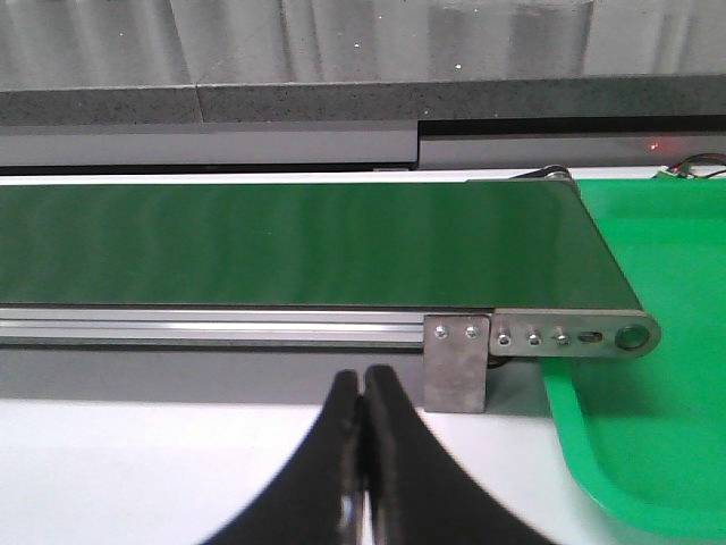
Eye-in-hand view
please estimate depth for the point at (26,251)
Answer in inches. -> 13.7 in.
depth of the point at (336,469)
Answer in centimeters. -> 7.7 cm.
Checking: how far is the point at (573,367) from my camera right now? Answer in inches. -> 13.2 in.
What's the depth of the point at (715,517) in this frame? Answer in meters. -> 0.223 m.
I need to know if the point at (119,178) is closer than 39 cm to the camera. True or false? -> False.
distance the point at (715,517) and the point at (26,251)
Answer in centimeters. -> 38.4 cm.
